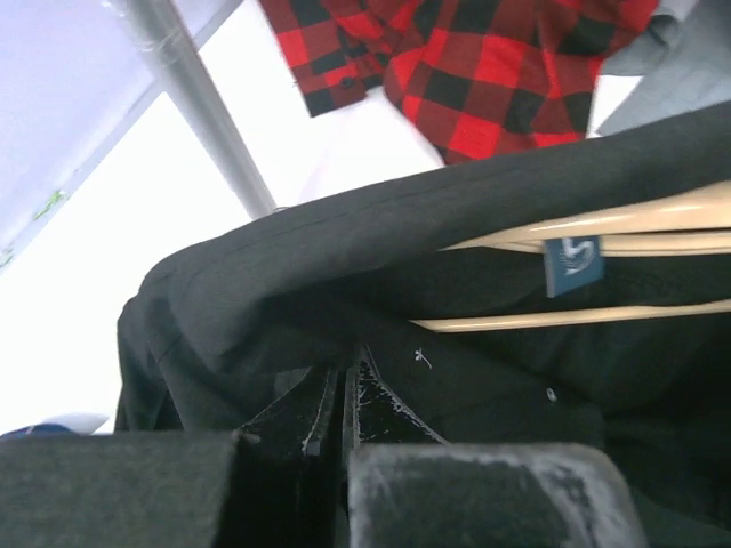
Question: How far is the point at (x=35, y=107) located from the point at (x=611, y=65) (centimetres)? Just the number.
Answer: 54.9

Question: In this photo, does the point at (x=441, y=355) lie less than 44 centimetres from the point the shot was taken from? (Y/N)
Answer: Y.

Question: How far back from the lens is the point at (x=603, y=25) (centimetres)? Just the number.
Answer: 36.3

